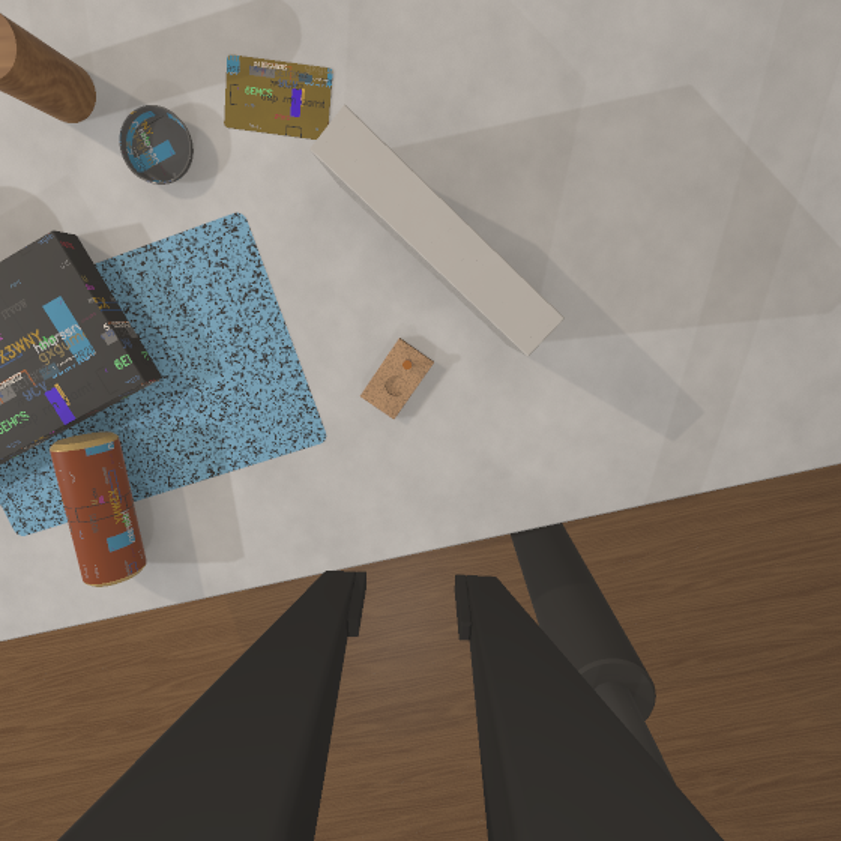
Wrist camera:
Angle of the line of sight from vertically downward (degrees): 13
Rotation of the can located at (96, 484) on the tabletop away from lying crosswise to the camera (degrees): 85
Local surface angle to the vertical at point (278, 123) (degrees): 90
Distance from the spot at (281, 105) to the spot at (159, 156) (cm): 11.1
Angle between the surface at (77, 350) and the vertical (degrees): 90
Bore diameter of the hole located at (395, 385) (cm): 1.9
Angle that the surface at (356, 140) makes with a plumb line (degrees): 90
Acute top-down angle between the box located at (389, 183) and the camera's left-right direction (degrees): 42
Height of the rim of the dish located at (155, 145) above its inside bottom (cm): 1.0
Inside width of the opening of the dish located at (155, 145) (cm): 5.6
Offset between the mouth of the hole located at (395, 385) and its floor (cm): 0.4
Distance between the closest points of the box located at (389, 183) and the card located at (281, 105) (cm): 3.2
